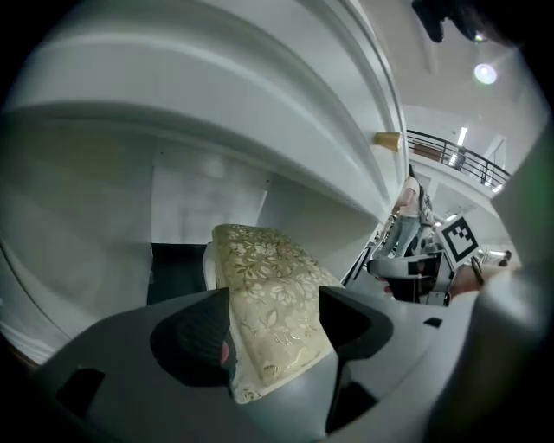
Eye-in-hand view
How far from the camera would you say the surface at <169, 152> is?
I'd estimate 15.9 inches.

is the surface at <357, 226> further away than 40 inches from cam
No

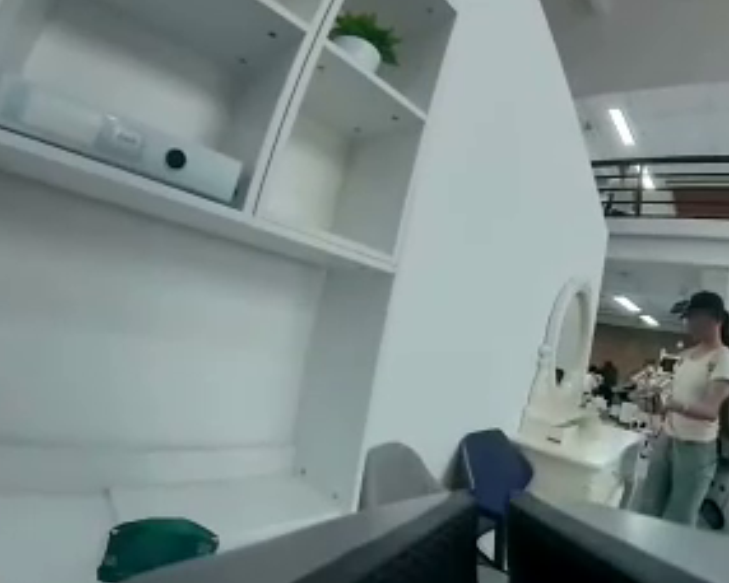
How far from the camera would you say the surface at <549, 324> is?
I'd estimate 68.5 inches.

is the surface at <536, 306> further away than 30 inches from cam
Yes

